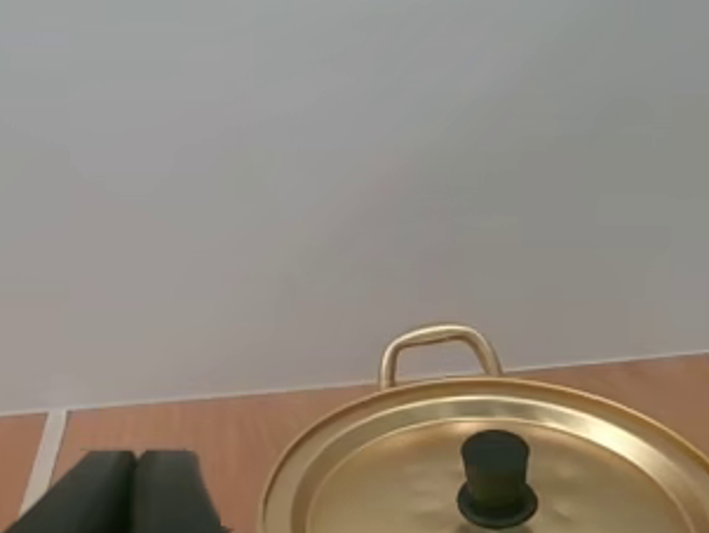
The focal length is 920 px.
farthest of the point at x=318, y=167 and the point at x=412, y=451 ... point at x=318, y=167
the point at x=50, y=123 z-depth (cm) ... 46
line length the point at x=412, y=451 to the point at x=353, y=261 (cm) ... 16
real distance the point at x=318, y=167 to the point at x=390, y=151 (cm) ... 4
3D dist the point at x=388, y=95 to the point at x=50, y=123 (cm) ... 17
